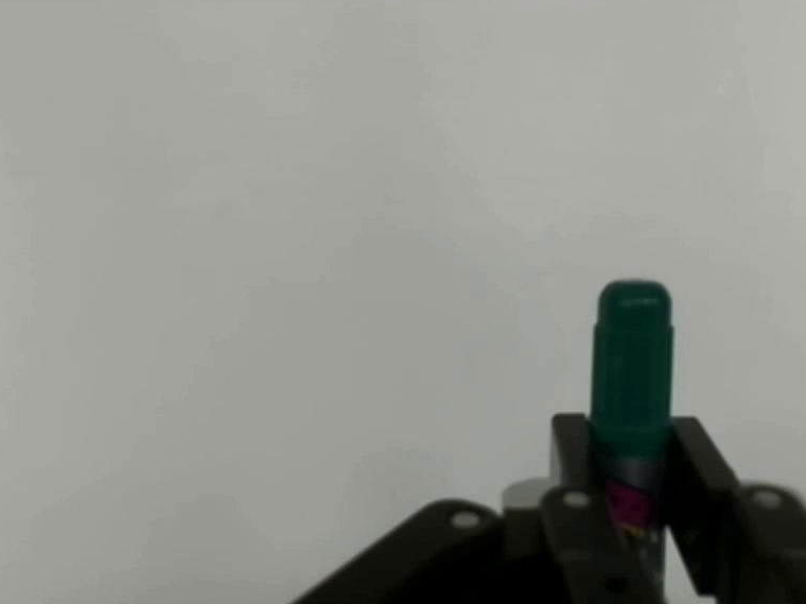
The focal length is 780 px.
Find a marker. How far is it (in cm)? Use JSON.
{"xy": [635, 334], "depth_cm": 15.6}
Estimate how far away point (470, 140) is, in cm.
29.6
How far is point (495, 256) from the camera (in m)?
0.30
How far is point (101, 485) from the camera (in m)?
0.28
